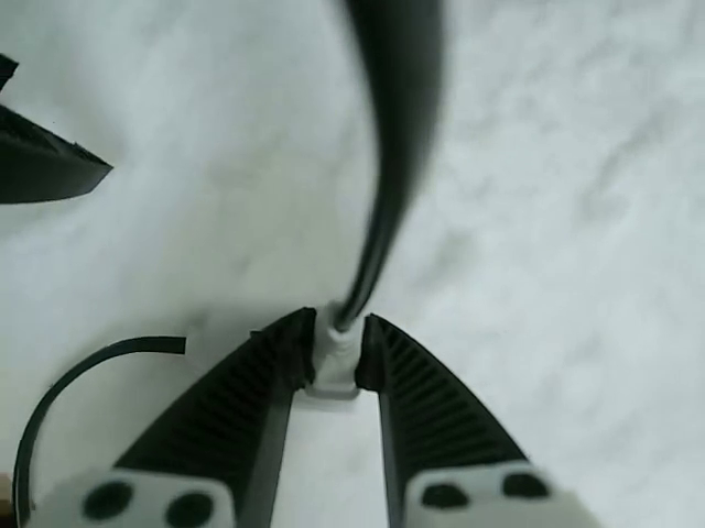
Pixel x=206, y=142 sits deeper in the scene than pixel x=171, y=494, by 3.3 in.
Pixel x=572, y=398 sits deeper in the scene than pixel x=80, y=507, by 2.8 in.
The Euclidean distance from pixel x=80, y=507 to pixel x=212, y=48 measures 5.1 in.
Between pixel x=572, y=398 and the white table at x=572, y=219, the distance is 2.0 in.
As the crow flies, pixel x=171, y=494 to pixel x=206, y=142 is 4.4 in.
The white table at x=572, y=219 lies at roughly 5.5 in from the camera.
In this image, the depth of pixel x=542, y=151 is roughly 5.6 in.
